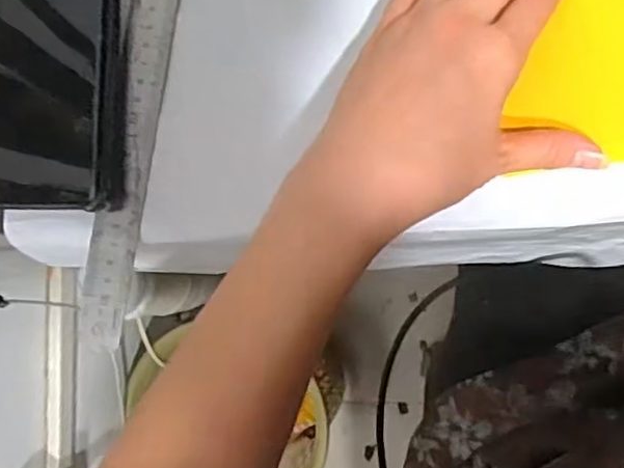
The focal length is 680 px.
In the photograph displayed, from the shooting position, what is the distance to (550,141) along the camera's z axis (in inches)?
12.01

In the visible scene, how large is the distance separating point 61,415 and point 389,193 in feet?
2.03

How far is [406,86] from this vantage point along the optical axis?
0.891 ft

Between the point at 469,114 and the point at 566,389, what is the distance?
0.23 metres

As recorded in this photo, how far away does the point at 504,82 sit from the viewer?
0.27 m

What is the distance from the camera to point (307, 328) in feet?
0.91

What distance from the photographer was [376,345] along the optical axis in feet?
3.50

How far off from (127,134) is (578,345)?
0.967 feet

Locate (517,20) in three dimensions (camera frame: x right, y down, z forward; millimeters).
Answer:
(89, -92, 279)

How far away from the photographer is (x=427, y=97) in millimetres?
268

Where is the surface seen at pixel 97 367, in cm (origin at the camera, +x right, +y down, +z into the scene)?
(-23.6, 15.0, 80.7)

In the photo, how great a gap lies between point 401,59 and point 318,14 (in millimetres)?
103

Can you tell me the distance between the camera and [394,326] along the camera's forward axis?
107.0 cm

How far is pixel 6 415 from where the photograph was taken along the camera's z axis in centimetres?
70.6

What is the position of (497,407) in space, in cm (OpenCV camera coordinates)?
(12.4, 11.4, 43.6)

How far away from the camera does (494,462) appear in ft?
1.35
